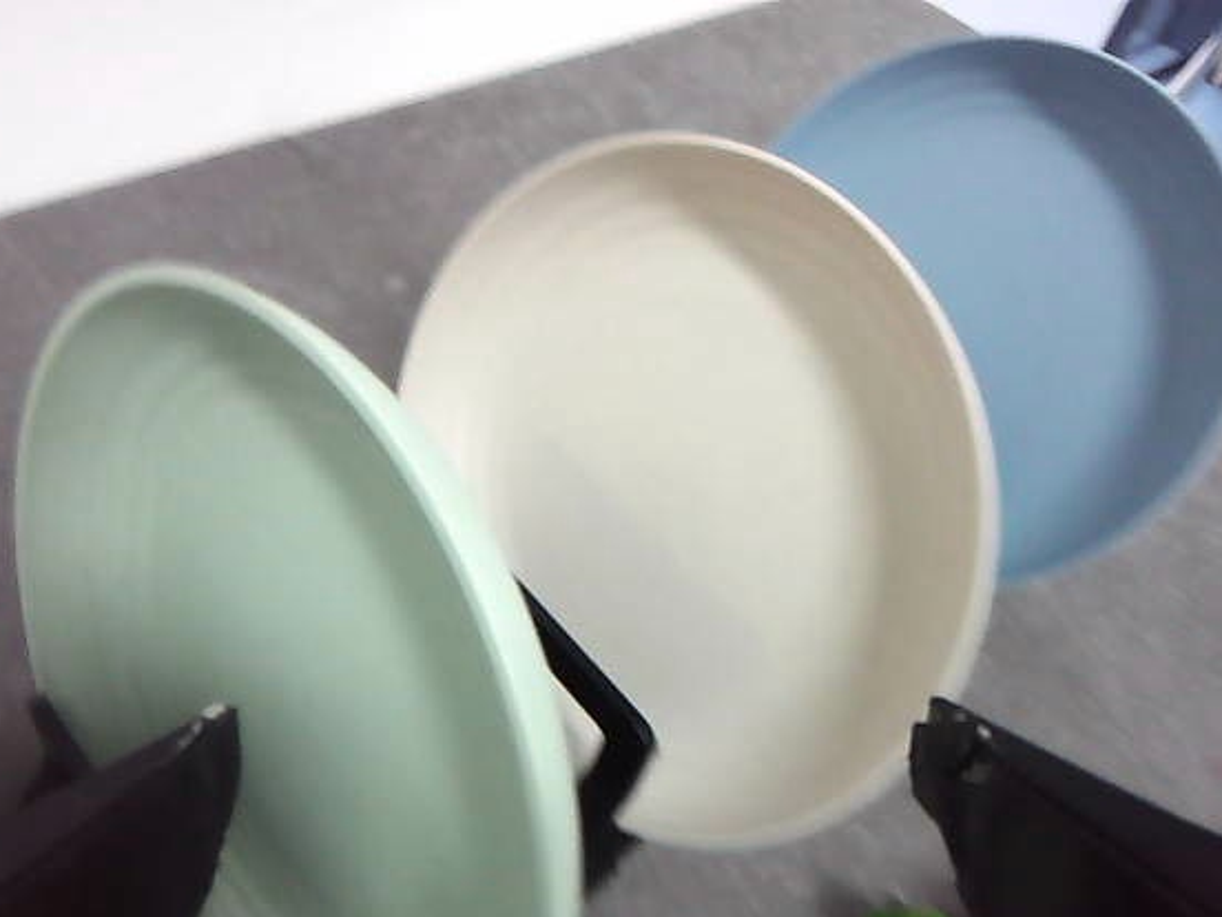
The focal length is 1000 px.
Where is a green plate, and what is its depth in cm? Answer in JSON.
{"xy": [244, 532], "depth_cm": 23.3}
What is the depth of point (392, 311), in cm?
49.3
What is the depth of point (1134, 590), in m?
0.462
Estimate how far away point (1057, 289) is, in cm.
38.5
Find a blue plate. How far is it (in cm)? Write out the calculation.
Location: (1065, 211)
Endpoints: (940, 48), (1177, 489)
Apparent size = √((1177 − 940)² + (489 − 48)²) = 501 px
Physical size ≈ 18.6 cm
Depth = focal length × physical size ÷ apparent size = 1000 × 18.6 ÷ 501 = 37.1 cm
